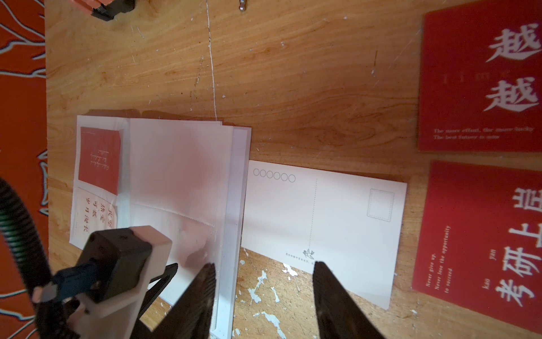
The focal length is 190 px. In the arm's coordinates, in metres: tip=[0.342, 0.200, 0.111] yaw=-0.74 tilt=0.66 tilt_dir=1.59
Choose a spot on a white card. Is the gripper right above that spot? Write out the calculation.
White card: at (319, 215)
Spot straight below the gripper: (313, 224)
Error right in the image ≈ 0.005 m
Error up in the image ≈ 0.008 m
Image right, in the arm's axes = (cos(yaw), sin(yaw)) = (cos(-0.74), sin(-0.74)) = (0.738, -0.674)
Image up, in the arm's axes = (-sin(yaw), cos(yaw)) = (0.674, 0.738)
Move = error right × image right + error up × image up = 0.005 × (0.738, -0.674) + 0.008 × (0.674, 0.738) = (0.009, 0.003) m
Target = tip + move = (0.342, 0.200) + (0.009, 0.003) = (0.351, 0.203) m
Distance to move = √(0.009² + 0.003²) = 0.009 m
Lined up (within 0.02 m)? 0.009 < 0.02, so yes
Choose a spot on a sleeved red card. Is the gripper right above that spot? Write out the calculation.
Sleeved red card: at (100, 141)
Spot straight below the gripper: (313, 224)
Error right in the image ≈ -0.356 m
Error up in the image ≈ 0.085 m
Image right, in the arm's axes = (cos(yaw), sin(yaw)) = (cos(-0.74), sin(-0.74)) = (0.738, -0.674)
Image up, in the arm's axes = (-sin(yaw), cos(yaw)) = (0.674, 0.738)
Move = error right × image right + error up × image up = -0.356 × (0.738, -0.674) + 0.085 × (0.674, 0.738) = (-0.205, 0.303) m
Target = tip + move = (0.342, 0.200) + (-0.205, 0.303) = (0.137, 0.503) m
Distance to move = √((-0.205)² + 0.303²) = 0.366 m
Lined up (within 0.02 m)? 0.366 ≥ 0.02, so no
